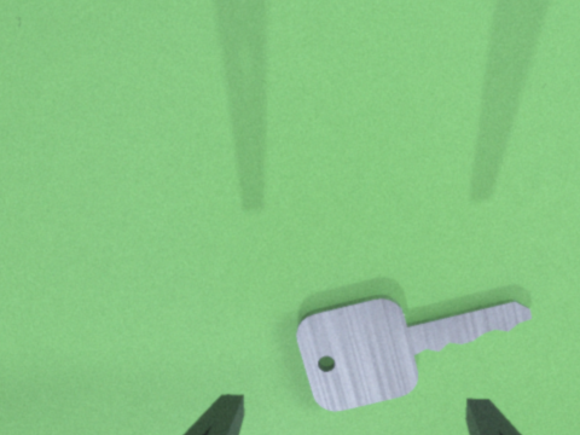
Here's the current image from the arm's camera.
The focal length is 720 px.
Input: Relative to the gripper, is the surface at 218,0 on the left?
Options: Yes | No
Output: Yes
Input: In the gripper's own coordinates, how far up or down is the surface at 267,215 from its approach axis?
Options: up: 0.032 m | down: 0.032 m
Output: up: 0.032 m
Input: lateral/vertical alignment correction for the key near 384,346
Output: Right: 0.007 m, up: 0.003 m
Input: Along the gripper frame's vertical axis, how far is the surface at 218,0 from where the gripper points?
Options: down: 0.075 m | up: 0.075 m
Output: up: 0.075 m
